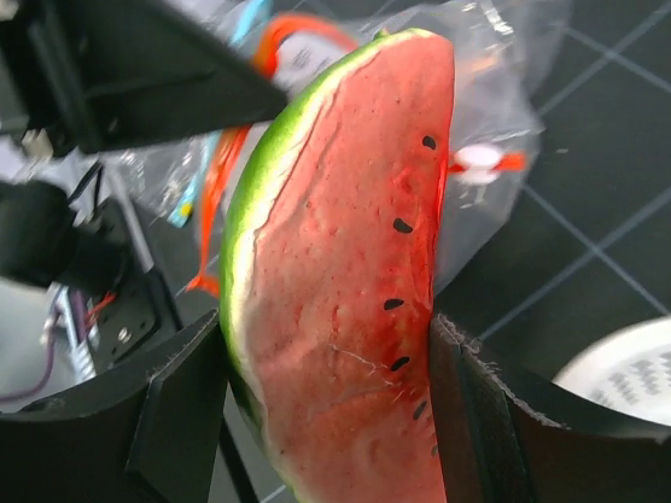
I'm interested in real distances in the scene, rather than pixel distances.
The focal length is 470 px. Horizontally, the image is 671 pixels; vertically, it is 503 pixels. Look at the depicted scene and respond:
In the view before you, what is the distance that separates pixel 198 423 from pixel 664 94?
13.61 inches

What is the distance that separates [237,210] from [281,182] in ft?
0.046

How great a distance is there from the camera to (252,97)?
198 mm

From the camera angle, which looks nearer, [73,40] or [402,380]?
[402,380]

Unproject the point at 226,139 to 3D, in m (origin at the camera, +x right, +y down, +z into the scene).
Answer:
(-0.048, -0.050, 0.211)

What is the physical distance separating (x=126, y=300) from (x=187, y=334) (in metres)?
0.390

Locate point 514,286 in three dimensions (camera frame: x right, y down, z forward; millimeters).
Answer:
(116, 23, 305)

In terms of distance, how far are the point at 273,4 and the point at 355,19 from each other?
0.130 metres

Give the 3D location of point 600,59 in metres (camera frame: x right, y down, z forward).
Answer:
(0.188, -0.136, 0.335)

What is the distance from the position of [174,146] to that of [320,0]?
0.723ft

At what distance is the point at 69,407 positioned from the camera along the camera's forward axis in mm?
69

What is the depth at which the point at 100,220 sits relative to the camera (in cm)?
53.1

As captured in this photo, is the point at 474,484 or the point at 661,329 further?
the point at 661,329

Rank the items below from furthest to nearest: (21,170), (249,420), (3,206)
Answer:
(21,170) > (3,206) > (249,420)

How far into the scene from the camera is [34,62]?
165 mm

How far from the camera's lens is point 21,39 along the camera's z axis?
16.1 cm

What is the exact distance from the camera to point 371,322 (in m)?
0.126

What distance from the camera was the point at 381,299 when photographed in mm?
126

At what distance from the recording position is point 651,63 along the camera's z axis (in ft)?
1.040

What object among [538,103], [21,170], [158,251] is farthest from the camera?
[21,170]

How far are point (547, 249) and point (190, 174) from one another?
34.6 centimetres

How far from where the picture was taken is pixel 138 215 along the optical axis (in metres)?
0.520

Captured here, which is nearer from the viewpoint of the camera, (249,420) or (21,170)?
(249,420)
